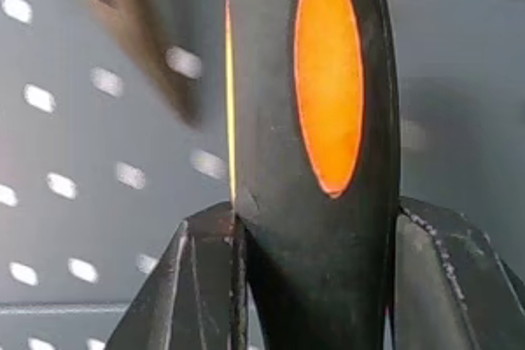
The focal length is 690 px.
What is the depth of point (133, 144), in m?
0.18
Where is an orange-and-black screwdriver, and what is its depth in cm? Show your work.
Pixel: (310, 91)
Endpoints: (234, 205), (396, 200)
Apparent span = sqrt((396 - 234)^2 + (205 - 200)^2) = 162 px
True span: about 2.1 cm
Depth = focal length * true span / apparent span = 690 * 2.1 / 162 = 8.9 cm
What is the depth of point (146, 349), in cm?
7.0
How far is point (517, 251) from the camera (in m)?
0.15
